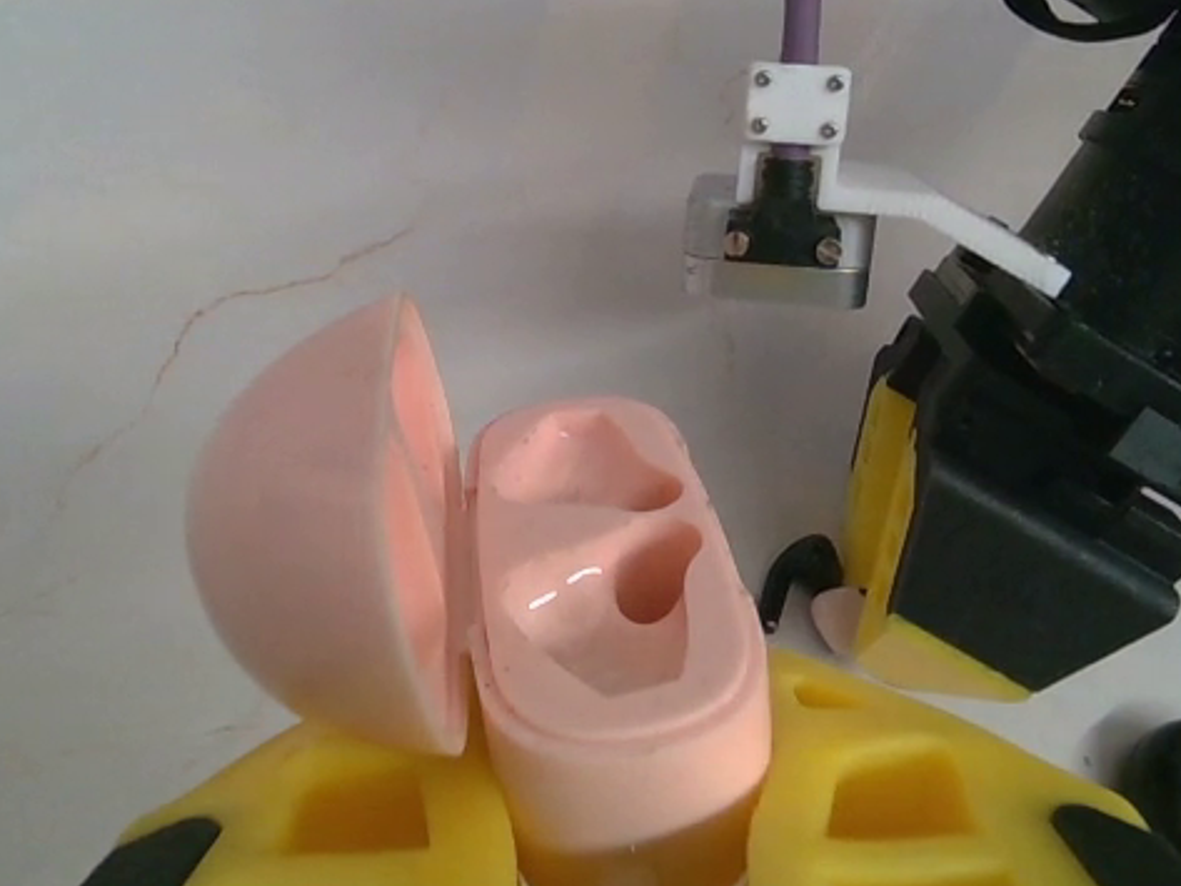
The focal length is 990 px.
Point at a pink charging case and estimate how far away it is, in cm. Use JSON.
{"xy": [360, 575], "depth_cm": 6.4}
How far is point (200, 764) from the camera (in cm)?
19.4
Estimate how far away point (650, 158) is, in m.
0.365
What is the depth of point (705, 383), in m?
0.302
